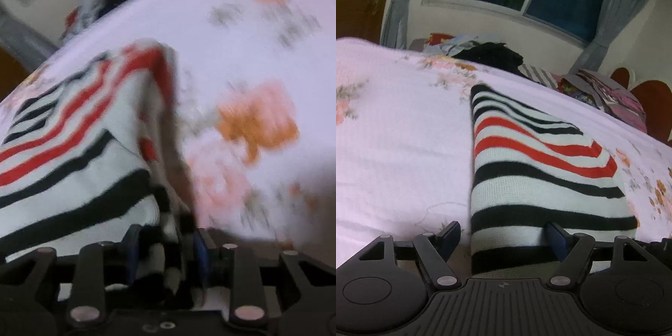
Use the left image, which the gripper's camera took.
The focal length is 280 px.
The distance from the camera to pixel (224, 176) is 17.4 cm.
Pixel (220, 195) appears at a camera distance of 16.9 cm.
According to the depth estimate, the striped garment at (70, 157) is 20.3 cm from the camera.
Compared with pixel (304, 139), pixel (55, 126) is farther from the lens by 9.6 cm.
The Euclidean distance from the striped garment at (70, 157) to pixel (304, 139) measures 16.4 cm.
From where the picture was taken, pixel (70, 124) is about 22.9 cm away.
